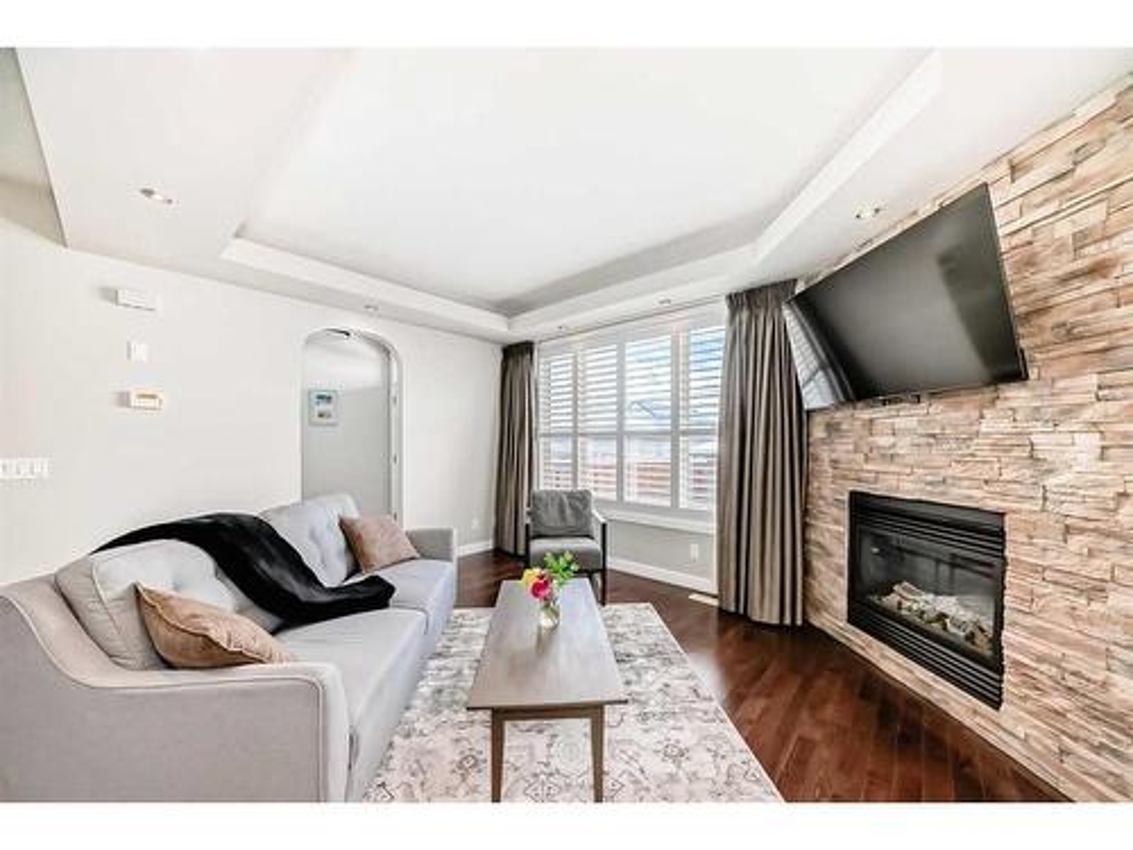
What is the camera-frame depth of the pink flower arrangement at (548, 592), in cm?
211.3
